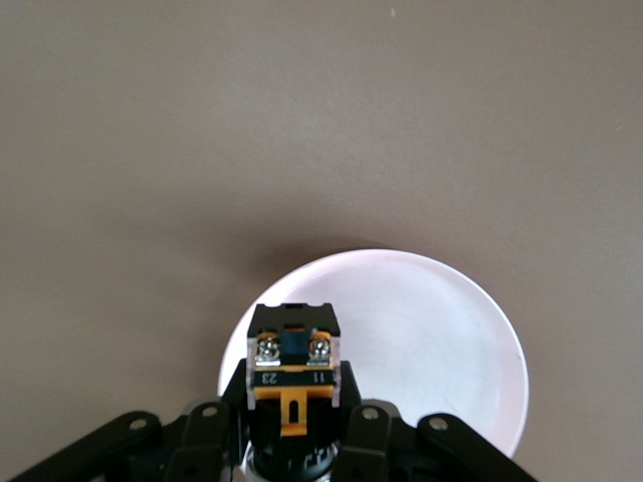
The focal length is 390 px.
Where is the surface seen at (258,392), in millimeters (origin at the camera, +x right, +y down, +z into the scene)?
(-20, 45, 116)

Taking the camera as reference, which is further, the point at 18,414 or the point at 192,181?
the point at 18,414

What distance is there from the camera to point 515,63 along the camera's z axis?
0.22m

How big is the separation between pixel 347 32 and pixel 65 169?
0.611 feet

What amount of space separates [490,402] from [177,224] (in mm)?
226

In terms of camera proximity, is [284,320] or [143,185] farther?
[143,185]

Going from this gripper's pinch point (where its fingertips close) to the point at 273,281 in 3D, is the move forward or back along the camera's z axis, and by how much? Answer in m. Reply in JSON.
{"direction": "forward", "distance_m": 0.079}

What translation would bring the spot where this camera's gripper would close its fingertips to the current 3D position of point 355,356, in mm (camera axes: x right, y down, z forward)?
(31, 13, 83)

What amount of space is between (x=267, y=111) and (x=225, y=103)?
2.5cm

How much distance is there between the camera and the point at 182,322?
9.75 inches

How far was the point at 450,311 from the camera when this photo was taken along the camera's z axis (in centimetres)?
23.9

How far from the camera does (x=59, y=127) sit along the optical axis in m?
0.23

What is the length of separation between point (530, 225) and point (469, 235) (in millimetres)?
38

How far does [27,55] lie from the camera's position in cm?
22.4

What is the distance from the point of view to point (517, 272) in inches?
9.46

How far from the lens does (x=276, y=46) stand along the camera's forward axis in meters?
0.22

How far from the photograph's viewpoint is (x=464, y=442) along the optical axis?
102 mm

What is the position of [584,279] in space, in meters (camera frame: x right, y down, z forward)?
(0.162, 0.023, 0.241)

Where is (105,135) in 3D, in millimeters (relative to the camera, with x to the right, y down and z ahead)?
(-130, -64, 230)

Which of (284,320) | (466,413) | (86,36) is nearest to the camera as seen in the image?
(284,320)

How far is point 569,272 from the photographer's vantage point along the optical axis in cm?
24.0

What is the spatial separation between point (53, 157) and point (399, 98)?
210 mm

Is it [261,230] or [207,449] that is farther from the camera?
[261,230]

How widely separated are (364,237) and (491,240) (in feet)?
0.26

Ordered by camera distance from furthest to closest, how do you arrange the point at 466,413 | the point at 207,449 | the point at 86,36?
1. the point at 466,413
2. the point at 86,36
3. the point at 207,449

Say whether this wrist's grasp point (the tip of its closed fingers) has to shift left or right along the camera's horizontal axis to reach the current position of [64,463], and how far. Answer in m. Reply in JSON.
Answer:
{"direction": "left", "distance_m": 0.053}

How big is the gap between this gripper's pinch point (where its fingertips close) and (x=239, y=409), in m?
0.04
